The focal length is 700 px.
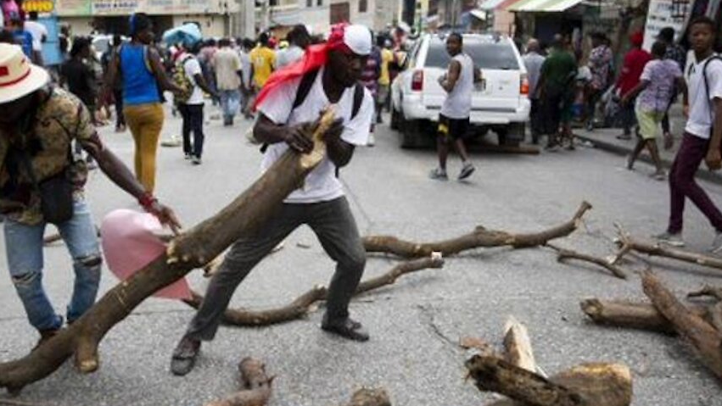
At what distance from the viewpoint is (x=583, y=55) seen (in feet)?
58.2

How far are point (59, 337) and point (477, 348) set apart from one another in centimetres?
228

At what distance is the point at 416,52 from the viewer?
39.0 ft

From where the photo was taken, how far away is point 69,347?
3307mm

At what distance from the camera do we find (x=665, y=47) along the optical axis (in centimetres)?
959

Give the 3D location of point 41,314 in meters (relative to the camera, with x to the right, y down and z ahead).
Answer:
(-1.68, 0.59, 3.64)

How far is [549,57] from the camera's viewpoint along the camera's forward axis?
1107cm

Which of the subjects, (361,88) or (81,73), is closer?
(361,88)

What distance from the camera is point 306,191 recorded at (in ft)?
12.3

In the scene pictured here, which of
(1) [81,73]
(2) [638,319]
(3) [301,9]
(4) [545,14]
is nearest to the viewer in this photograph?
(2) [638,319]

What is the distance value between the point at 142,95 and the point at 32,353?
385cm

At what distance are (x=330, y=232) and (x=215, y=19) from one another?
41.5 metres

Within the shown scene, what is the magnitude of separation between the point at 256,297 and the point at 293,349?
3.08 feet

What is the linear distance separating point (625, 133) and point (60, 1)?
101ft

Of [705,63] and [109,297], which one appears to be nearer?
[109,297]

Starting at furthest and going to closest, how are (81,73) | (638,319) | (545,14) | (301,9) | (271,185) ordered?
(301,9), (545,14), (81,73), (638,319), (271,185)

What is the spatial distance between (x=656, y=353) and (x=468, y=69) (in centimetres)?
510

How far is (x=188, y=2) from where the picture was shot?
134 ft

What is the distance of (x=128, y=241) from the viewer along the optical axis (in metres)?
3.70

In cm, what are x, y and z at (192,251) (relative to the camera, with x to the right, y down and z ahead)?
(-76, 22, 314)

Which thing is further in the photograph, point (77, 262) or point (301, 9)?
point (301, 9)

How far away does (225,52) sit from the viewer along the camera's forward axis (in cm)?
1326

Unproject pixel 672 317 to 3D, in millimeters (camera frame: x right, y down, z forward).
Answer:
(1795, 661, 4114)
